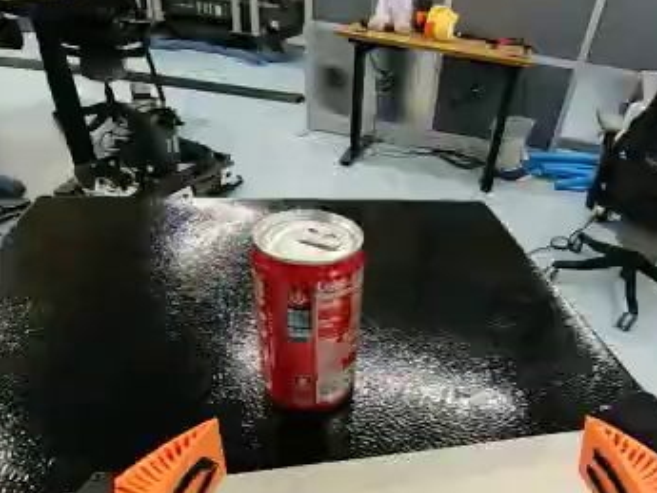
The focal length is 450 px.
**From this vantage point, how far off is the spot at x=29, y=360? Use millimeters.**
That's 310 mm.

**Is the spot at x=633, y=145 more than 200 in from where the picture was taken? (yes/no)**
No

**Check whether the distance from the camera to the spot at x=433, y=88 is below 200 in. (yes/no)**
Yes

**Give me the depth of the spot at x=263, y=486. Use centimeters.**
I'd say 22.1 cm.

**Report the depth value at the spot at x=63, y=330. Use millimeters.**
It's about 336 mm away.

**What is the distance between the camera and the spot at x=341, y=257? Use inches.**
Somewhere near 8.8 in.

